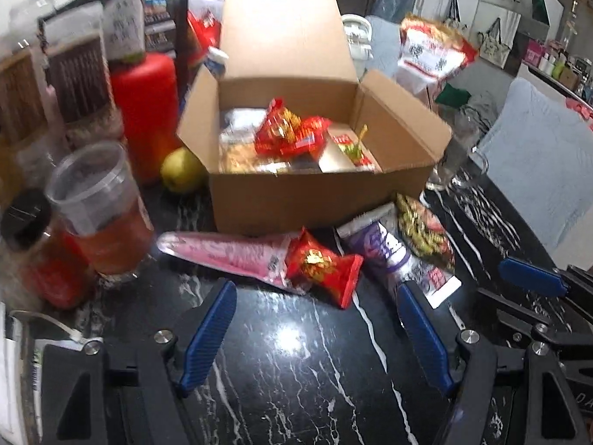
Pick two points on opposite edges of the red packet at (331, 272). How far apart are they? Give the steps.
True span ≈ 6.9 cm
Edge pixels: (288, 251), (356, 284)
Apparent span = √((356 - 288)² + (284 - 251)²) = 76 px
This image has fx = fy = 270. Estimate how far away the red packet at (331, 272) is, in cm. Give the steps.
Depth = focal length · true span / apparent span = 270 · 6.9 / 76 = 24.5 cm
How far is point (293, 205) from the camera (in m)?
0.249
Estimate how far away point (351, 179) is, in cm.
23.8
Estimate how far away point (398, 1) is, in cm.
158.3
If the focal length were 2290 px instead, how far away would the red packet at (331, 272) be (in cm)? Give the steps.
Depth = focal length · true span / apparent span = 2290 · 6.9 / 76 = 207.9 cm
